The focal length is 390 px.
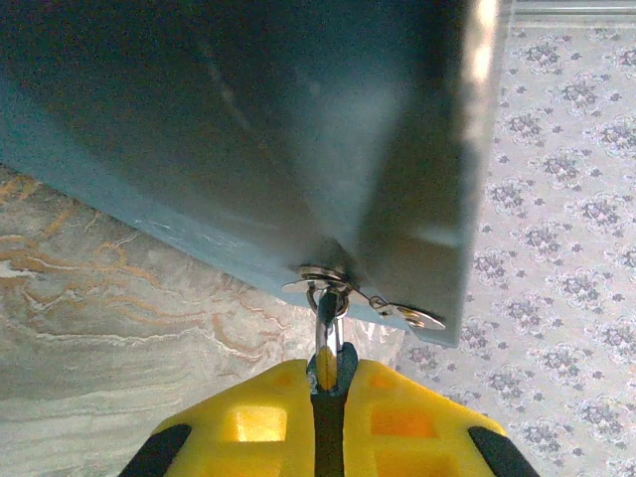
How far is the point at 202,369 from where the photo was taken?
0.149 meters

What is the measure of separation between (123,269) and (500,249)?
2.024ft

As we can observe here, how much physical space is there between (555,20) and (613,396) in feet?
1.876

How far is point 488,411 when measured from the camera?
608mm

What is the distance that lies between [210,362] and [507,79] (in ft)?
2.206

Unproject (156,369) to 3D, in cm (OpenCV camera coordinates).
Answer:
(-5.4, 4.2, 12.6)

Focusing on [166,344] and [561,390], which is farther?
[561,390]

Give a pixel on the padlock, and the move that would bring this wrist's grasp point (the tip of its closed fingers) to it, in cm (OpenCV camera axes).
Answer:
(330, 338), offset (0.0, -1.3, -0.8)

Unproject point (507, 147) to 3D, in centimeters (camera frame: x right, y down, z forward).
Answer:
(29.9, -14.9, 62.9)

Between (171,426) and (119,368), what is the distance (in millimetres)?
60

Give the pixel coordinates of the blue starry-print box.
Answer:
(248, 129)

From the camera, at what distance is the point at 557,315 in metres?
0.584

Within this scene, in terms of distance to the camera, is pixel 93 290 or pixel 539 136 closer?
pixel 93 290

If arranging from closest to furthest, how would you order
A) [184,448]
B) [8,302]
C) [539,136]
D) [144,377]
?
[184,448] → [8,302] → [144,377] → [539,136]

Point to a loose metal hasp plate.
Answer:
(412,316)

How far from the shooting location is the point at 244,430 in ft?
0.234

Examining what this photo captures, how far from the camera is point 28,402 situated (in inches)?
3.53

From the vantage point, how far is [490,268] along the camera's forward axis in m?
0.624

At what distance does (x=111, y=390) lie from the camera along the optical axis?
0.111 meters

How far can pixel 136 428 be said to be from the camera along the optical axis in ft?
0.405
